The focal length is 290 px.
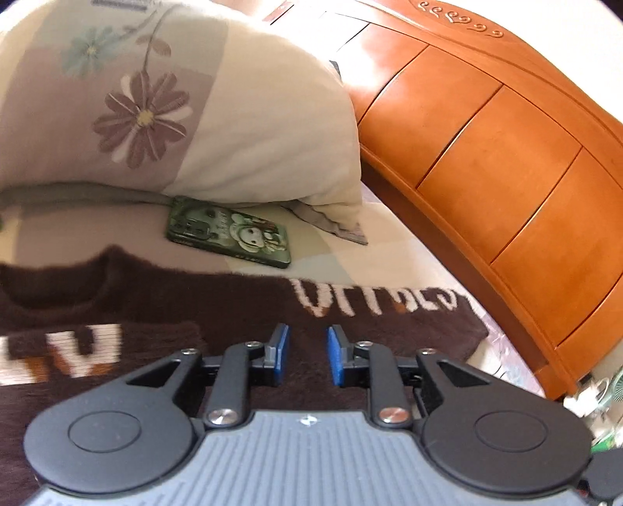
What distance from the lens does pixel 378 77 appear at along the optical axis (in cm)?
70.4

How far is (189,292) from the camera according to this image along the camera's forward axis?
24.2cm

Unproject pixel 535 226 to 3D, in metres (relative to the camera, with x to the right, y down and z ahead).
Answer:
(0.479, -0.074, 0.482)

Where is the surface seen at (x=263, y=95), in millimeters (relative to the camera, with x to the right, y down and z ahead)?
(-60, -205, 313)

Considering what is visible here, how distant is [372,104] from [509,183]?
43.6cm

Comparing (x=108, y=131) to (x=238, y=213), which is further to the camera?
(x=238, y=213)

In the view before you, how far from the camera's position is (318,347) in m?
0.27

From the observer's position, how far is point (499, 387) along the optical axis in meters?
0.07

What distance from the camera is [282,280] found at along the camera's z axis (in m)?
0.31

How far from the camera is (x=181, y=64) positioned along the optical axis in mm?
241

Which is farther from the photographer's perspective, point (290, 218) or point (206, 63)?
point (290, 218)

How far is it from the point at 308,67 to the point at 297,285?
32.7cm

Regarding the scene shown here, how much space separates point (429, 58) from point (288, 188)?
0.61 m

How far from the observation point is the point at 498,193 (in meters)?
0.53

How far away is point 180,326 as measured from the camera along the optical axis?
0.711 ft

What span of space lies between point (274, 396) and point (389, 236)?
409mm

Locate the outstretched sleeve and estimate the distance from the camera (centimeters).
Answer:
(389,311), 36.2 centimeters

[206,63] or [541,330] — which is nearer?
[206,63]
